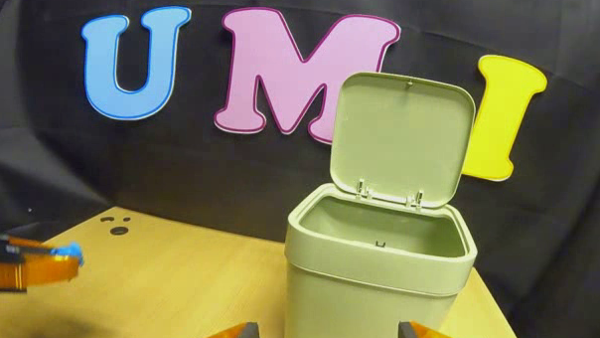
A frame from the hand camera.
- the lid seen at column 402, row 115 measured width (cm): 19.2
